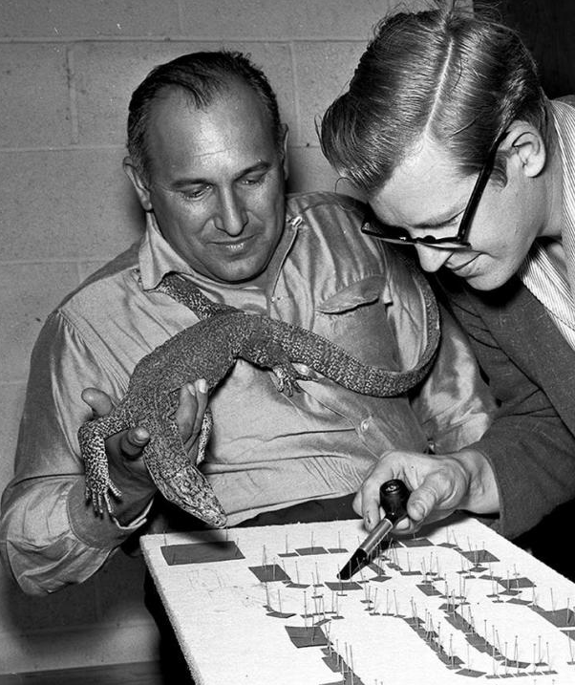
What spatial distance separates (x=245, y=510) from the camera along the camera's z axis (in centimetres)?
187

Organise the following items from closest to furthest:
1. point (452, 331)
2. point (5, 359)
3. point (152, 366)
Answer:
point (152, 366) → point (452, 331) → point (5, 359)

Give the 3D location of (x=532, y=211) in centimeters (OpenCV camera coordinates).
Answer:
(30, -16, 152)

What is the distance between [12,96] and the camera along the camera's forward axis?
263cm

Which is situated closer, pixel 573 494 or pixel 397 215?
pixel 397 215

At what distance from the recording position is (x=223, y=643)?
1.24 meters

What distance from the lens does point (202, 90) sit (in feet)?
6.37

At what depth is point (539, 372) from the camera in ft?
5.59

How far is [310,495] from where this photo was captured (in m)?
1.88

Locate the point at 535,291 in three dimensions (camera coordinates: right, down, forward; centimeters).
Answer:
(33, -7, 167)

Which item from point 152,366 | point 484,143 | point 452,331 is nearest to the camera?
point 484,143

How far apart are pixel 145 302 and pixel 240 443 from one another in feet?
0.91

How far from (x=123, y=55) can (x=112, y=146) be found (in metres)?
0.20

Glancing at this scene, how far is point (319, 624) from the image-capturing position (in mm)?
1304

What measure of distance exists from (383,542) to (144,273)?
621 millimetres

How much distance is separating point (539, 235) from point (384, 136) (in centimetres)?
26

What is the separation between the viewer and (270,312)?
200 centimetres

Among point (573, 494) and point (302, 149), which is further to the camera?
point (302, 149)

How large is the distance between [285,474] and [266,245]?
1.21 ft

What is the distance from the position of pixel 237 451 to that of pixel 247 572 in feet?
1.31

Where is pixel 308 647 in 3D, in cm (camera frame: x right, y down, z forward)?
(2, 30, 123)

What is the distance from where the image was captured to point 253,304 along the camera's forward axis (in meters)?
2.00

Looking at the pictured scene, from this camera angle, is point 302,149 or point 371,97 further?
point 302,149
